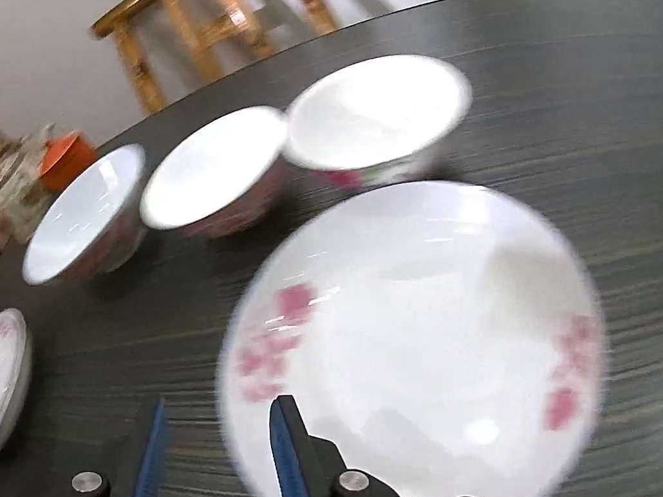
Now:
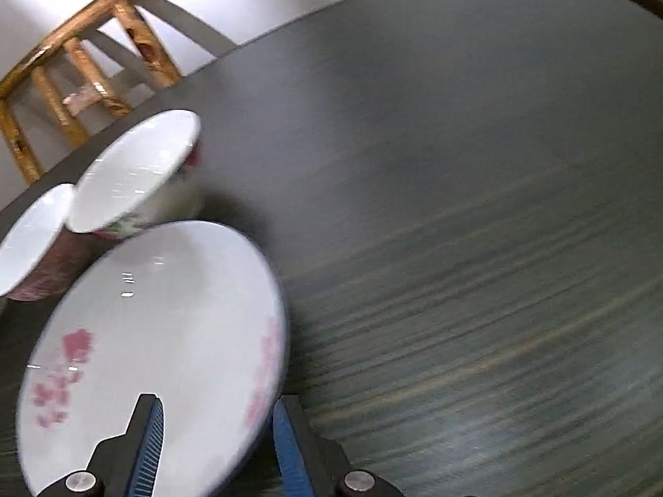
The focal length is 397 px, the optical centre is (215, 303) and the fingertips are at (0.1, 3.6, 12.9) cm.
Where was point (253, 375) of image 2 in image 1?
[551, 373]
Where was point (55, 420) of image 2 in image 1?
[265, 394]
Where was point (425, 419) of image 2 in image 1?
[662, 434]
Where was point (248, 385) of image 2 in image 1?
[544, 384]
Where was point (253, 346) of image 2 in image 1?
[553, 336]
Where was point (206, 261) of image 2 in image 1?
[498, 231]
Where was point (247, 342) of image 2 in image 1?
[545, 330]
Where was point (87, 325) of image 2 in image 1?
[315, 282]
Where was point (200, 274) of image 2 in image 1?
[490, 245]
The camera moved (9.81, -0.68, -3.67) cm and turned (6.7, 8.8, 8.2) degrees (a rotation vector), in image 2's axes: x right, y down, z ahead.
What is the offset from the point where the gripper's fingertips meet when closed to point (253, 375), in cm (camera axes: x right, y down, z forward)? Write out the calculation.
Match in image 1: (551, 373)
Lens distortion: too large to triangulate
Depth by eye ≈ 15.3 cm
Right of the camera = (x - centre x) · depth / focal length = (253 - 215) · 15.3 / 397 = 1.5 cm
Down from the camera = (y - centre y) · depth / focal length = (375 - 303) · 15.3 / 397 = 2.8 cm
Offset = (right, down, depth) - fingertips = (1.5, 2.8, 15.3) - (0.1, 3.6, 12.9) = (1.4, -0.8, 2.4) cm
Would the fingertips close on that exact spot? no
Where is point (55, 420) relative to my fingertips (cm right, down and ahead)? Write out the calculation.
Match in image 1: (265, 394)
Lens distortion: too large to triangulate
Depth by eye ≈ 21.0 cm
Right of the camera ≈ -9.3 cm
Down from the camera ≈ 6.8 cm
Offset = (right, down, depth) - fingertips = (-9.3, 6.8, 21.0) - (0.1, 3.6, 12.9) = (-9.4, 3.2, 8.1) cm
Would the fingertips close on that exact spot? no
